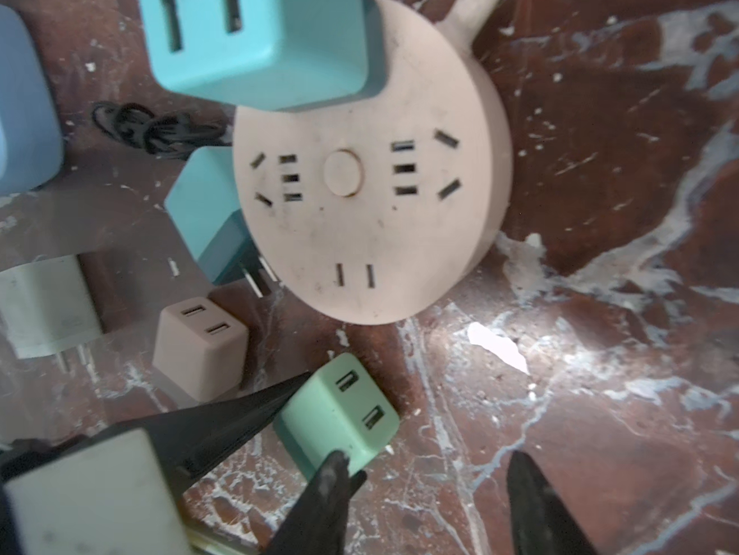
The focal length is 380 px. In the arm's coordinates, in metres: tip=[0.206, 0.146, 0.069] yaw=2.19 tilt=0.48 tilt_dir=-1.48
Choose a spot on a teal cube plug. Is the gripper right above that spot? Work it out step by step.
Teal cube plug: at (338, 414)
Where the gripper would land: (491, 352)
Offset right in the picture ≈ -0.057 m
Offset up in the picture ≈ -0.026 m
Picture right, in the arm's axes = (cos(yaw), sin(yaw)) = (cos(2.19), sin(2.19)) = (-0.580, 0.814)
Picture up, in the arm's axes = (-sin(yaw), cos(yaw)) = (-0.814, -0.580)
Move = offset right × picture right + offset up × picture up = -0.057 × (-0.580, 0.814) + (-0.026) × (-0.814, -0.580) = (0.054, -0.031) m
Goal = tip + move = (0.206, 0.146) + (0.054, -0.031) = (0.260, 0.115) m
Distance to move = √(0.054² + (-0.031)²) = 0.062 m
Lined up (within 0.02 m)? 0.062 ≥ 0.02, so no
